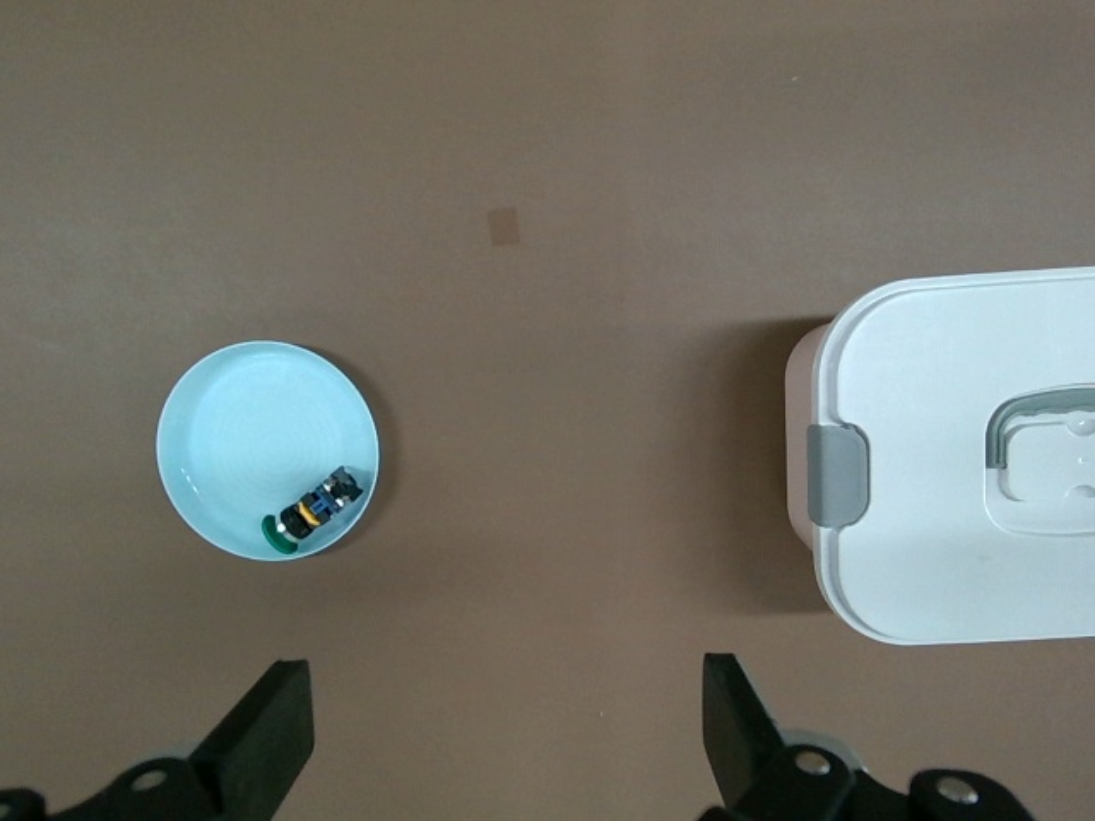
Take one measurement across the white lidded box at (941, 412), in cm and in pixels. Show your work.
Real size: about 23.4 cm
Edge pixels: (941, 277), (941, 643)
Apparent size = 643 - 277 = 366 px
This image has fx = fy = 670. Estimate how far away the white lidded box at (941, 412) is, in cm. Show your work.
Depth = focal length * real size / apparent size = 670 * 23.4 / 366 = 42.8 cm
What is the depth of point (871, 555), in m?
0.417
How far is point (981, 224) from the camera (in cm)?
54.7
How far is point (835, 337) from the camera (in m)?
0.410
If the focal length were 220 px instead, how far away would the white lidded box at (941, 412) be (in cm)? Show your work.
Depth = focal length * real size / apparent size = 220 * 23.4 / 366 = 14.1 cm
